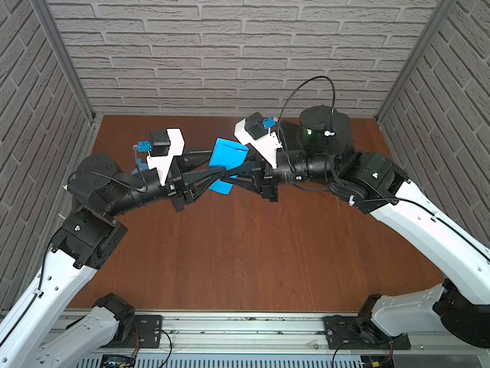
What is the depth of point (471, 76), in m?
0.816
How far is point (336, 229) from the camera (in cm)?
93.5
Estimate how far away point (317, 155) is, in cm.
47.0
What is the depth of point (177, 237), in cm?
91.5
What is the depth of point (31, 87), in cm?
88.6
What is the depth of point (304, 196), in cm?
100.3
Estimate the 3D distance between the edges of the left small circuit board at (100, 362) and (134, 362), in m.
0.089
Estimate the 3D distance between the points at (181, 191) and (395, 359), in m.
0.691
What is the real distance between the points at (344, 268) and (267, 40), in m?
0.738
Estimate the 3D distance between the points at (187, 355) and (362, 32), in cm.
105.2
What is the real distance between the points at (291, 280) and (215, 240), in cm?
23.9
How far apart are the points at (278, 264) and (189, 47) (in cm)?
74.1
